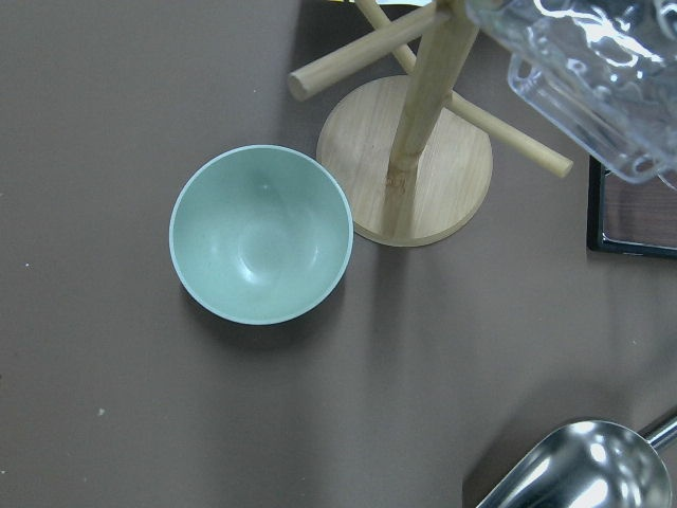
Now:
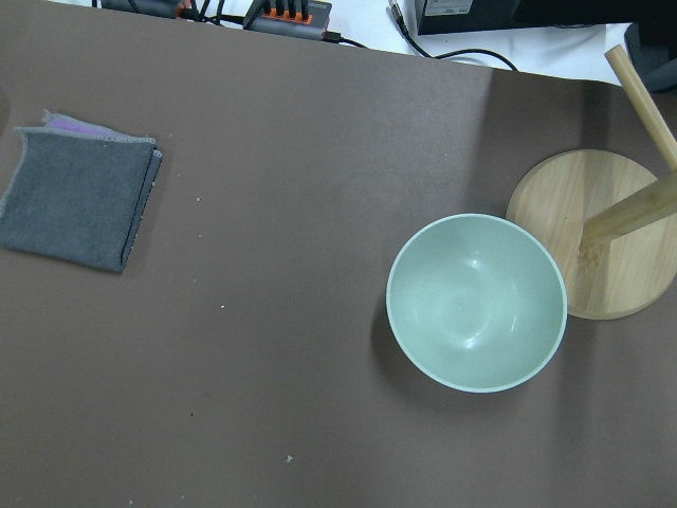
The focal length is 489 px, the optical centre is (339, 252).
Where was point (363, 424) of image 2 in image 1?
[175, 371]
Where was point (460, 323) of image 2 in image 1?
[268, 261]
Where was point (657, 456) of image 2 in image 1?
[469, 376]
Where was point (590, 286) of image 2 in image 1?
[398, 213]
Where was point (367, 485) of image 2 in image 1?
[181, 430]
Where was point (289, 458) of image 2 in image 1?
[101, 411]
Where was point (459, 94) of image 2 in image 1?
[268, 29]
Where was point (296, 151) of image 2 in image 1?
[100, 100]
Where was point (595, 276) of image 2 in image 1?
[402, 203]
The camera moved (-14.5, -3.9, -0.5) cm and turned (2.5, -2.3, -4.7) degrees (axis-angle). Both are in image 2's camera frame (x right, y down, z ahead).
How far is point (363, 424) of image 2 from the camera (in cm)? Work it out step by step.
In image 1: (175, 371)
Lens distortion: small
With the camera's turn undone = (175, 371) rotated by (-2.5, 2.3, 4.7) degrees = (185, 379)
Shift in x = 185 - 363 = -178 px
Pixels from centre = 185 - 339 = -154 px
Depth = (focal length * move right - pixels from centre * move ahead) / shift = (489 * (-14.5) - (-154) * (-0.5)) / (-178) = (-7090.5 - 77) / (-178) = -7167.5 / (-178) = 40.3 cm
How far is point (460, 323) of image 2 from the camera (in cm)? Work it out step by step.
In image 1: (268, 261)
Lens distortion: small
With the camera's turn undone = (268, 261) rotated by (-2.5, 2.3, 4.7) degrees = (286, 277)
Shift in x = 286 - 460 = -174 px
Pixels from centre = 286 - 339 = -53 px
Depth = (focal length * move right - pixels from centre * move ahead) / shift = (489 * (-14.5) - (-53) * (-0.5)) / (-174) = (-7090.5 - 26.5) / (-174) = -7117 / (-174) = 40.9 cm
